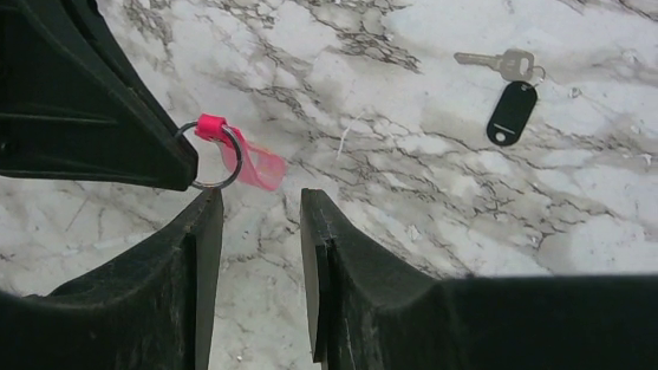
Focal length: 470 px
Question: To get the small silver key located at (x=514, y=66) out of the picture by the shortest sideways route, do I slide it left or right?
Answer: right

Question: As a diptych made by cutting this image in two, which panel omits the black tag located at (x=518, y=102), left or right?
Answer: left

